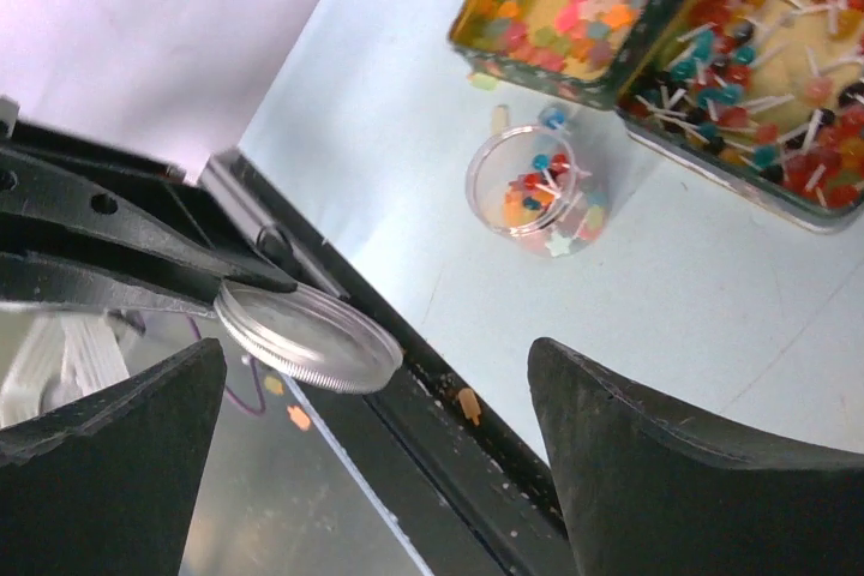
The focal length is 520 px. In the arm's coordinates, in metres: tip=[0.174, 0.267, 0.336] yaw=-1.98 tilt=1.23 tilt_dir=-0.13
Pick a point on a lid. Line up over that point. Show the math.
Lid: pixel (310, 336)
Spot straight below the gripper: (636, 391)
Gap right in the picture ≈ -0.051 m
Gap up in the picture ≈ 0.013 m
Picture right, in the arm's axes = (cos(yaw), sin(yaw)) = (cos(-1.98), sin(-1.98)) = (-0.398, -0.917)
Picture up, in the arm's axes = (-sin(yaw), cos(yaw)) = (0.917, -0.398)
Move = gap right * picture right + gap up * picture up = -0.051 * (-0.398, -0.917) + 0.013 * (0.917, -0.398) = (0.032, 0.042) m
Goal = tip + move = (0.174, 0.267) + (0.032, 0.042) = (0.206, 0.309) m
Length of the move = sqrt(0.032^2 + 0.042^2) = 0.053 m
Lined up already (within 0.02 m)? 0.053 >= 0.02, so no
